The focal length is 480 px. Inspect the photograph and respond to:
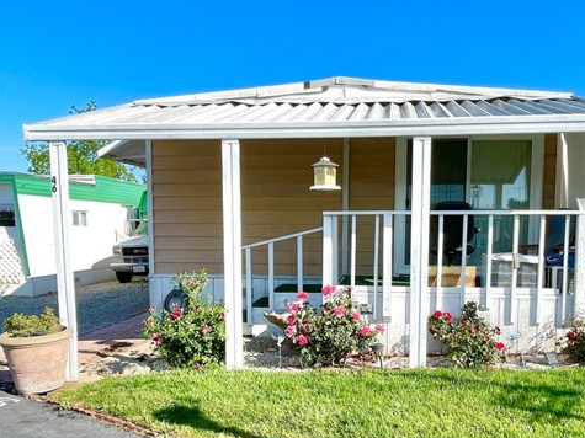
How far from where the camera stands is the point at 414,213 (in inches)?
175

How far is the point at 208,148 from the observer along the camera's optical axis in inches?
276

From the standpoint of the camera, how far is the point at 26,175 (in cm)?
1200

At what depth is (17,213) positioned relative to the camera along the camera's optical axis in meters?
11.7

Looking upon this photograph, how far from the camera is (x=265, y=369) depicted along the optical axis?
4.66m

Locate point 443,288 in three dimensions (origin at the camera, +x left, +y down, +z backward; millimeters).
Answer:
(-1666, 769, -5018)

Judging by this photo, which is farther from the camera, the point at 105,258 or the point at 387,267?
the point at 105,258

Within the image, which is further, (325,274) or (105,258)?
(105,258)

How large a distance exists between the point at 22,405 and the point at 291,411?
240cm

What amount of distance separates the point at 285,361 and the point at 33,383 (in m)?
2.34

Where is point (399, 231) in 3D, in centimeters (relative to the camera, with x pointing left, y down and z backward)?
(-148, 20, -640)

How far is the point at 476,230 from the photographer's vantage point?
6.18 meters

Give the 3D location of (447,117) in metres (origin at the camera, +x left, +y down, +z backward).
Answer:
(-1.43, -0.91, -4.37)

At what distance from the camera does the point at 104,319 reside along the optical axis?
26.3 feet

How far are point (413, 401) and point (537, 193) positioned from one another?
3.93 m

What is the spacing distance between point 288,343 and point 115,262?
987cm

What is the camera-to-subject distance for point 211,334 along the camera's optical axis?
477cm

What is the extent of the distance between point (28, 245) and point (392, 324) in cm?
1010

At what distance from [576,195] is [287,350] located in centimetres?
377

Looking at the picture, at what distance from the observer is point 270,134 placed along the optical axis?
15.1 feet
